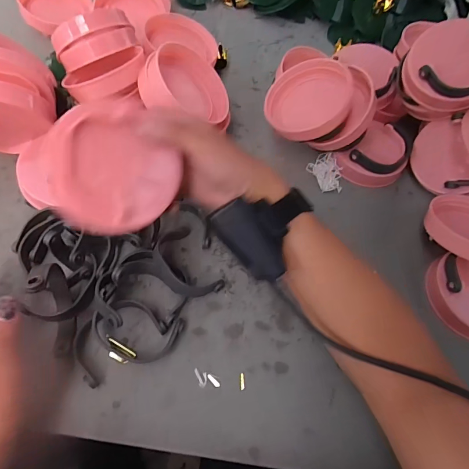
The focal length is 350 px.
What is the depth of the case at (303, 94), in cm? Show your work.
Edges: (264, 100), (352, 100)
True size ≈ 10.0 cm
Size in the image = 352 - 264 = 88 px
Distance from the camera = focal length · true size / size in the image = 350 · 10.0 / 88 = 39.8 cm
